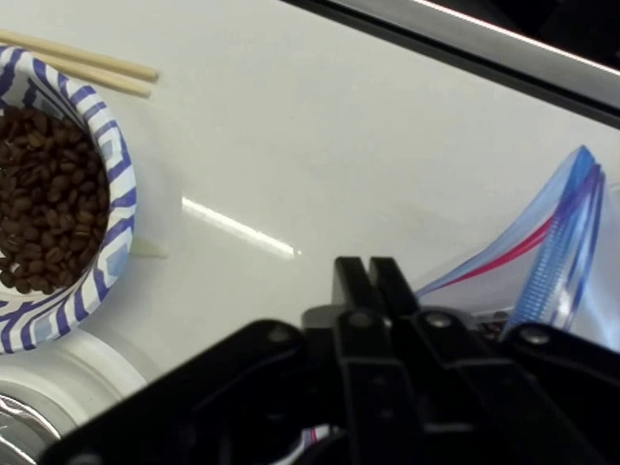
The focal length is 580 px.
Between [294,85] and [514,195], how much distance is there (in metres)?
0.119

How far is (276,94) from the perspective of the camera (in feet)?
0.970

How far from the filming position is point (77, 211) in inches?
11.57

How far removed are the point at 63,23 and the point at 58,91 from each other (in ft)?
0.202

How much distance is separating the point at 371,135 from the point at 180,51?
0.108 meters

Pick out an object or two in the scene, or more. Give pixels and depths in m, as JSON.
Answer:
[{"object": "tabletop", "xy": [253, 115], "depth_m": 0.297}]

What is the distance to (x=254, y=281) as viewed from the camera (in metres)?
0.300

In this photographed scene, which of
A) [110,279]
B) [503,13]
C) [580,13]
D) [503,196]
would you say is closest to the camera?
[110,279]

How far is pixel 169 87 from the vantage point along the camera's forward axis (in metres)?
0.301

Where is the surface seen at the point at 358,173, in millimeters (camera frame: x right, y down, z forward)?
(23, -29, 293)

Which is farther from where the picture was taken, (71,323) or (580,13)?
(580,13)

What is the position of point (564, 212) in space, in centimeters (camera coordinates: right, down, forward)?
(8.7, -0.7, 21.1)

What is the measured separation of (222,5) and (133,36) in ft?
0.165

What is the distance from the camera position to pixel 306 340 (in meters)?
0.128

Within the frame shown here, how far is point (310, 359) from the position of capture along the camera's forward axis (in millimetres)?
123

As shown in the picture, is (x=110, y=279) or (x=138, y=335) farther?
(x=138, y=335)

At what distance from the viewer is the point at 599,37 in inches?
30.90

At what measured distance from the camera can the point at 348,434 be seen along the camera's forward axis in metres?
0.086
